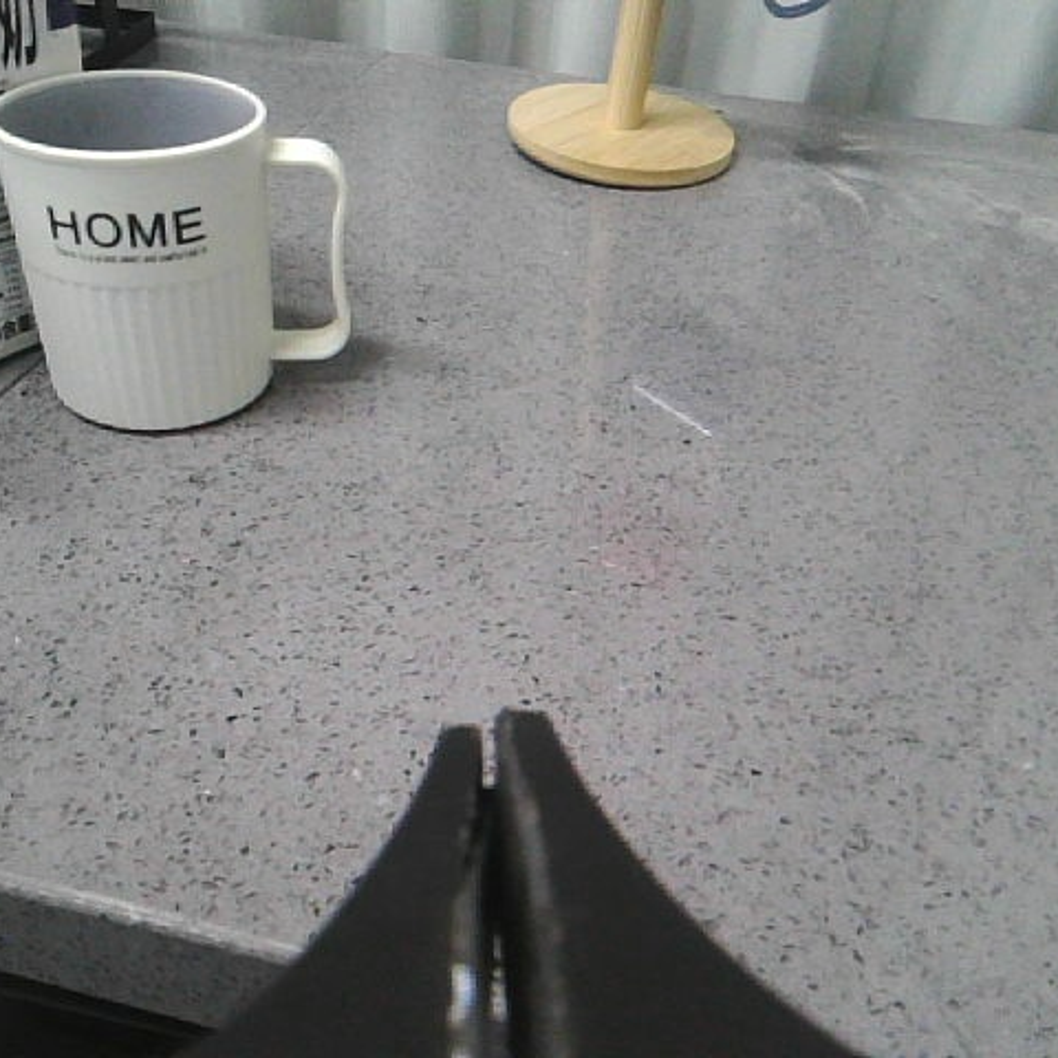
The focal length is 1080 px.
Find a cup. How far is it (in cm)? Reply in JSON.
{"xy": [133, 170], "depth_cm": 30.6}
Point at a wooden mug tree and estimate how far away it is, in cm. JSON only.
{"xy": [618, 133], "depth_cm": 59.6}
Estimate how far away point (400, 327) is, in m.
0.433
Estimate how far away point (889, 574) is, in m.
0.332
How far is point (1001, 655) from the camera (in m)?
0.306
